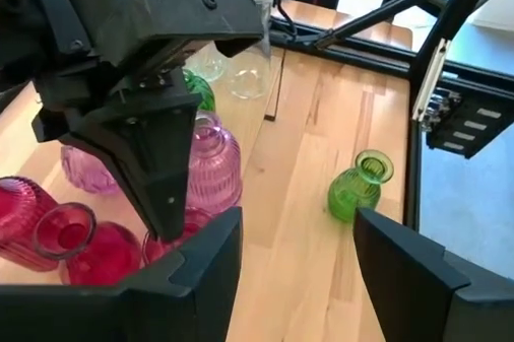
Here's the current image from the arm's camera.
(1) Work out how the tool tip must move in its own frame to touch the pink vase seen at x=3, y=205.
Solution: The fingertips will meet the pink vase seen at x=3, y=205 after a gripper-frame move of 20.2 cm left, 5.4 cm down and 11.4 cm forward.
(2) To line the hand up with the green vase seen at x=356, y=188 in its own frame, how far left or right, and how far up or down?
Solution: To line the gripper up with the green vase seen at x=356, y=188 in its own frame, it should move 11.0 cm right and 13.0 cm down.
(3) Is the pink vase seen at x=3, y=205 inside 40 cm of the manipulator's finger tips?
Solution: Yes.
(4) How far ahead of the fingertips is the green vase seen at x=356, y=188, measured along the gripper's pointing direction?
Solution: Close to 31.4 cm.
